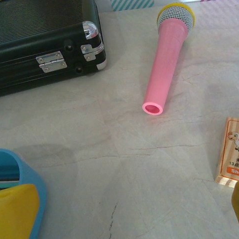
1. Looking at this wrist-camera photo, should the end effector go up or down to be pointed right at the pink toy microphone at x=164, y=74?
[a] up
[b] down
a
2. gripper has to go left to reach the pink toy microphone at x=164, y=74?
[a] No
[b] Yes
a
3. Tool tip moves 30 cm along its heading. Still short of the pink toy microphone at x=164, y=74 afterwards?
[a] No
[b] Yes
a
